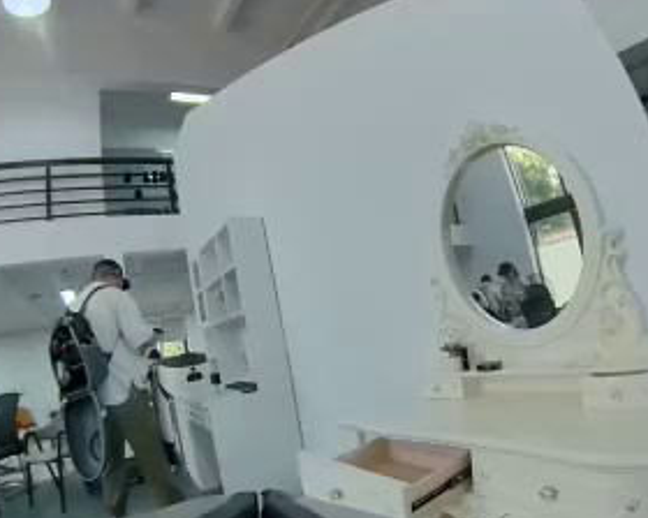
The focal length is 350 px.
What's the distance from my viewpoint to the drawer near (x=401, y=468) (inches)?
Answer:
35.9 inches.
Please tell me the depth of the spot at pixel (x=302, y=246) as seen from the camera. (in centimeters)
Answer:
204.9 centimeters.
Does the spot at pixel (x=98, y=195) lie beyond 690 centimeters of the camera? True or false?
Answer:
False.
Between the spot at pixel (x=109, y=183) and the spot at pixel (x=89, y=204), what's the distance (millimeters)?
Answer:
449 millimeters.
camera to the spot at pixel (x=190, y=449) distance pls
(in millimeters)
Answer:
2265 millimeters.
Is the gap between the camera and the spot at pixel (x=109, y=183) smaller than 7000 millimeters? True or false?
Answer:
True.
